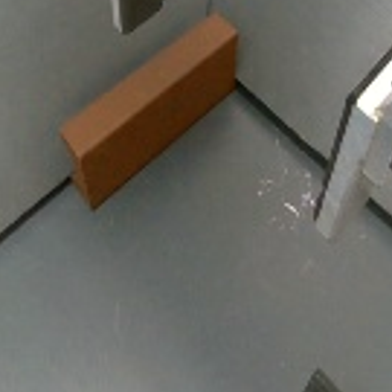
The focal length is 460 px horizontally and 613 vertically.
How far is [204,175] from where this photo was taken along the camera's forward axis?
0.358m

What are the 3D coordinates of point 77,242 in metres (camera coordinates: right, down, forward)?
(-0.086, 0.025, 0.330)

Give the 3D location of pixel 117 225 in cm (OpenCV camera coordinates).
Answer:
(-5.8, 1.6, 33.7)

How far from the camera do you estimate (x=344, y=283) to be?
0.315 m

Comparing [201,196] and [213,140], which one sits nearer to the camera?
[201,196]

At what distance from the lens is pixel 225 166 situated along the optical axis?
0.361 m

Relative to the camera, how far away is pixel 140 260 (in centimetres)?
32.4

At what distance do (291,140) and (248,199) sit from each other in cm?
5.9

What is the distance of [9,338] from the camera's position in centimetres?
29.7

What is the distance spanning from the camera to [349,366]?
11.34 inches

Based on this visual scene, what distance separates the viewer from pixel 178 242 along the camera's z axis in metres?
0.330

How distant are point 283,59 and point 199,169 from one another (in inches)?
3.86

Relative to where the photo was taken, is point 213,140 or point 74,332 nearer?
point 74,332

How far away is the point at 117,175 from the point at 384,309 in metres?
0.201

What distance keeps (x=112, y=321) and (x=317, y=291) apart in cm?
14.0

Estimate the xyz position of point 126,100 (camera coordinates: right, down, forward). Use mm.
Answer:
(-50, -52, 329)

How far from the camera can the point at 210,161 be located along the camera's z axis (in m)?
0.365

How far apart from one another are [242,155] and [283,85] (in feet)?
0.180

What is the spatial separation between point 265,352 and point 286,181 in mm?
108

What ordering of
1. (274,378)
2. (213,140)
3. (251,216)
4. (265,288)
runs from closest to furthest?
(274,378), (265,288), (251,216), (213,140)

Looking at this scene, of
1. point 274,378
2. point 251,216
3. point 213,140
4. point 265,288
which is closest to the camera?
point 274,378

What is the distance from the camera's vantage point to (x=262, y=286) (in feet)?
1.031

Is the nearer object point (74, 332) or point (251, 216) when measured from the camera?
point (74, 332)
